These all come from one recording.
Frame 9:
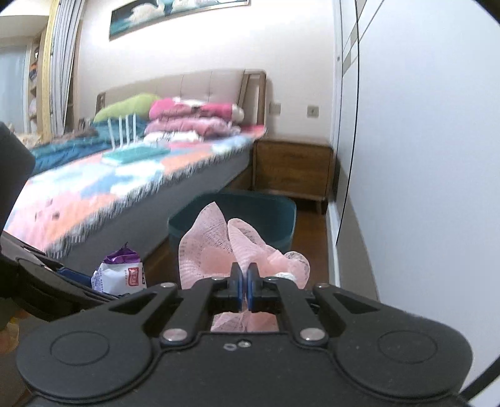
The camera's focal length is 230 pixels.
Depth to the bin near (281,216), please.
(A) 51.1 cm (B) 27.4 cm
(A)

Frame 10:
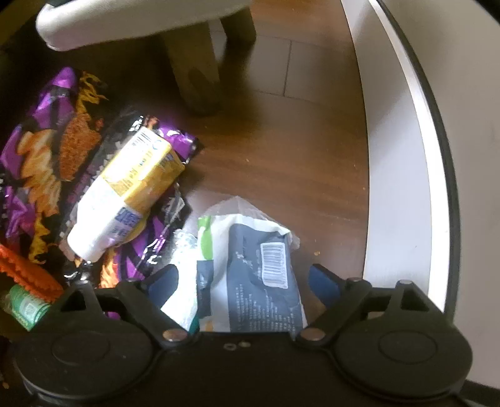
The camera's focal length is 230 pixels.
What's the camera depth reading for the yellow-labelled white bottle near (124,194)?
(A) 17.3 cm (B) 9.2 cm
(A)

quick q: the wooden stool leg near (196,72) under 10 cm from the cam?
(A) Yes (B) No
(B)

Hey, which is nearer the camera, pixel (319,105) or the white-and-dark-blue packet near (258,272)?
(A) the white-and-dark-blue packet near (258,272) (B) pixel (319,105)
(A)

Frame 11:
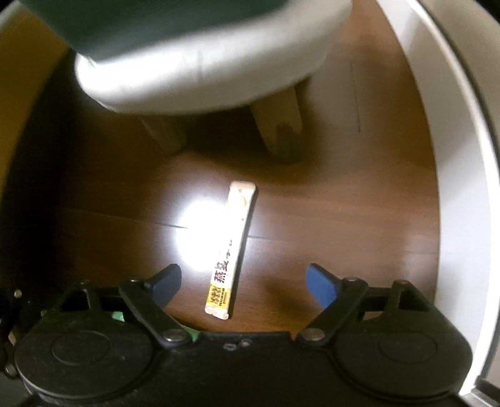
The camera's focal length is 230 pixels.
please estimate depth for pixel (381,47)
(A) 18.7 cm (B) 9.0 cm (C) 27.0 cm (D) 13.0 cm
(C)

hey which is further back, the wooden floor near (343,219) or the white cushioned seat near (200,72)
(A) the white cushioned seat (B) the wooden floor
(B)

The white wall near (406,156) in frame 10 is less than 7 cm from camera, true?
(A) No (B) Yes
(A)

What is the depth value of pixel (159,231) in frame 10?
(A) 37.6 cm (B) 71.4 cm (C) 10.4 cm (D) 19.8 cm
(D)

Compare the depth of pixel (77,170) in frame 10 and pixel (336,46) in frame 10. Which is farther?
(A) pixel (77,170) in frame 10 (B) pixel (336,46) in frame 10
(B)

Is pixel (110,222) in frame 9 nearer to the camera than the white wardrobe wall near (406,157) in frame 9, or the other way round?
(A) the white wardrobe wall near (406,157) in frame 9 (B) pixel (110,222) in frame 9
(A)

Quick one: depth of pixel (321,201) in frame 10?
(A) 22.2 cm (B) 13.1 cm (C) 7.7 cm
(A)

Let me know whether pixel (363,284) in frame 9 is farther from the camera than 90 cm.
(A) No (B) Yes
(A)

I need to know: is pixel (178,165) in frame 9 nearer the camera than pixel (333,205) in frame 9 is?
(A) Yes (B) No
(A)

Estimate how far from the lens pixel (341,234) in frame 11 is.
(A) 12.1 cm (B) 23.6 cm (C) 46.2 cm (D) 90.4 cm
(B)

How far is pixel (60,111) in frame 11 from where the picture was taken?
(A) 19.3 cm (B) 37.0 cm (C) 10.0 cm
(B)

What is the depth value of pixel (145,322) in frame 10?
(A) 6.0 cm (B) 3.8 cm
(A)

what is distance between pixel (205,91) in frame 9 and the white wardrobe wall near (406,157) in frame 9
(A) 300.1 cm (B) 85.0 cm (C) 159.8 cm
(C)

